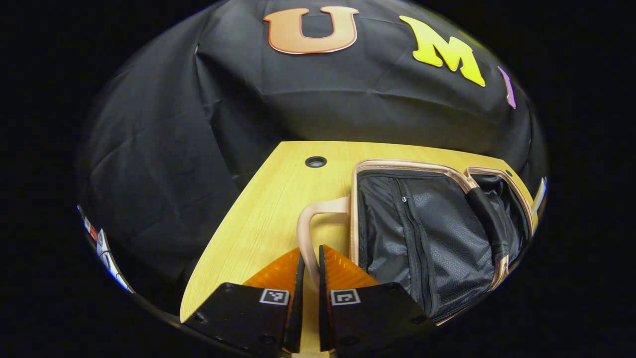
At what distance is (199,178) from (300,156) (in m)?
0.313

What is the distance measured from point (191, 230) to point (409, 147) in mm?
760

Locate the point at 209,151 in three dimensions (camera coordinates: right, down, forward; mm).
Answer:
(-309, -96, 369)

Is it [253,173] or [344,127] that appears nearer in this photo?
[344,127]

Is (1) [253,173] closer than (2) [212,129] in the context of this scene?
No

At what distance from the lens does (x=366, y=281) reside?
80 mm

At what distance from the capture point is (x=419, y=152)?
385mm

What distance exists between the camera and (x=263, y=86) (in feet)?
1.109

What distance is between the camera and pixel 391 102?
347 millimetres

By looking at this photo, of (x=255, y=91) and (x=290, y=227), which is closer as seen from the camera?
(x=290, y=227)

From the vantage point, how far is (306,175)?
298 mm

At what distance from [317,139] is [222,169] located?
0.990 ft

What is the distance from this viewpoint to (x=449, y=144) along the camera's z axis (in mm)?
391

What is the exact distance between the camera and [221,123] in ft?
1.280

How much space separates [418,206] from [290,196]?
0.189 metres

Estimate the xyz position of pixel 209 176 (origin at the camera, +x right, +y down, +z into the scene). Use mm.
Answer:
(-320, -14, 389)

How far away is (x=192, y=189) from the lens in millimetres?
360

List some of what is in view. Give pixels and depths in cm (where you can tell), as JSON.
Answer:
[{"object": "table", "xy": [258, 214], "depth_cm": 21.5}, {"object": "suitcase", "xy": [422, 233]}]
